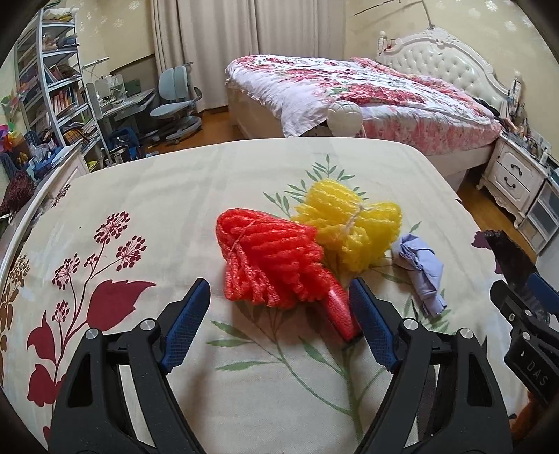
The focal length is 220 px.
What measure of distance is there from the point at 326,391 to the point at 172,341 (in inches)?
3.58

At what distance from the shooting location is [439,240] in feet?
0.552

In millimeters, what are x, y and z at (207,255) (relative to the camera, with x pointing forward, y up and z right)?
(168, -25, -59)

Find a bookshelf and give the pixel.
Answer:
(52, 94)

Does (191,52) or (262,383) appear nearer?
(262,383)

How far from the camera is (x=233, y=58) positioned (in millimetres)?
1977

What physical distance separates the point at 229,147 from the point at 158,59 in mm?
2539

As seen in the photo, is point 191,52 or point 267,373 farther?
point 191,52

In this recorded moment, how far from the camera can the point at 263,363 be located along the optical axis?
11.1 cm

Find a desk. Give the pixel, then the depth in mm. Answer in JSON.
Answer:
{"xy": [126, 104], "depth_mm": 1329}

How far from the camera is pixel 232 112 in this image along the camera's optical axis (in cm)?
187.0

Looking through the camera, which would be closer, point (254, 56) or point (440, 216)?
point (440, 216)

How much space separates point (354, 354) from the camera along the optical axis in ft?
0.363

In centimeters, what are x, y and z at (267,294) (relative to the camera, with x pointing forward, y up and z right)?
(11.0, -3.6, -0.7)

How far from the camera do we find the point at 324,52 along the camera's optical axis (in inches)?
87.45

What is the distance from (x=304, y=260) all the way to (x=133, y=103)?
2.059 m

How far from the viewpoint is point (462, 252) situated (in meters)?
0.157

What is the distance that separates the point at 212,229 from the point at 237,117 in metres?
1.955

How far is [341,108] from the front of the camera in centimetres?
43.9
